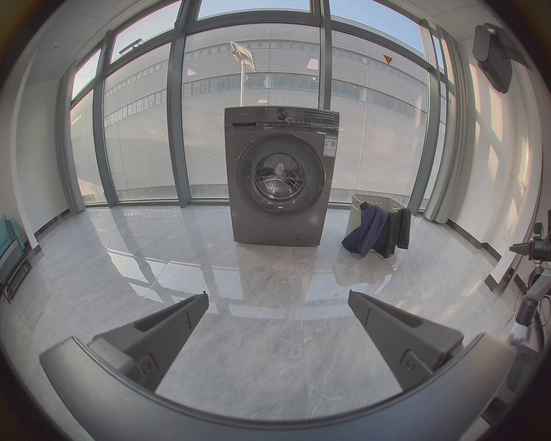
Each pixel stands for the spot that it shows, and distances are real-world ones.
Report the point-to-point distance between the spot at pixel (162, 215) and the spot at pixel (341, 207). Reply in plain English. It's about 198.4 cm.
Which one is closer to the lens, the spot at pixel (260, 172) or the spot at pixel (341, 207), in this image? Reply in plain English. The spot at pixel (260, 172), I think.
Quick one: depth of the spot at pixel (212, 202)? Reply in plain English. Its depth is about 161.0 cm.
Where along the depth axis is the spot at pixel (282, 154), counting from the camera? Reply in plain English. The depth is 73.5 cm.
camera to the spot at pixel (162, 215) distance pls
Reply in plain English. I'd estimate 138.7 cm.
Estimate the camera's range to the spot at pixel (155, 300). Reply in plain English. Close to 56.9 cm.
